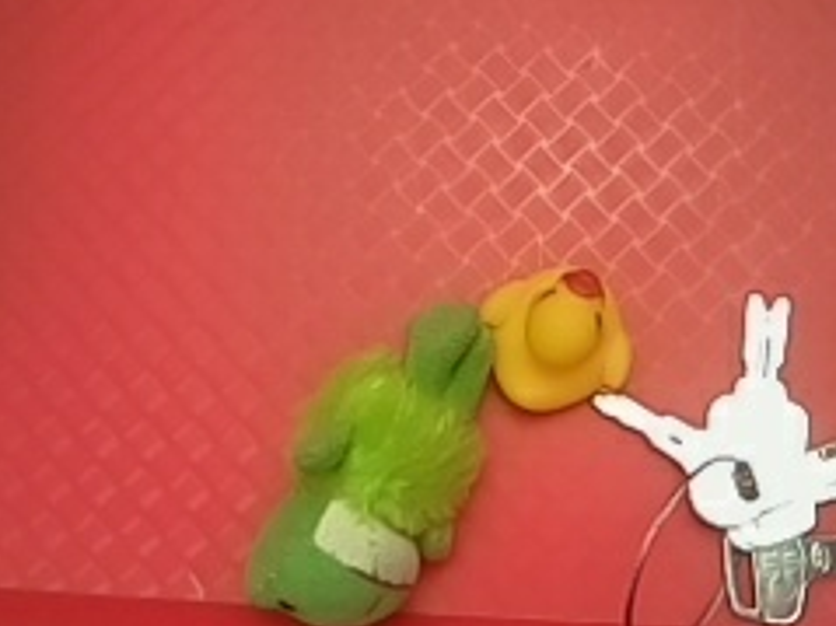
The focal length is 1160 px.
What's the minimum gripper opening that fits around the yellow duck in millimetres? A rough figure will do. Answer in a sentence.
The yellow duck has a width of 30 millimeters.

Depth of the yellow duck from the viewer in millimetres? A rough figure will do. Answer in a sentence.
The camera depth at the yellow duck is 253 millimeters.

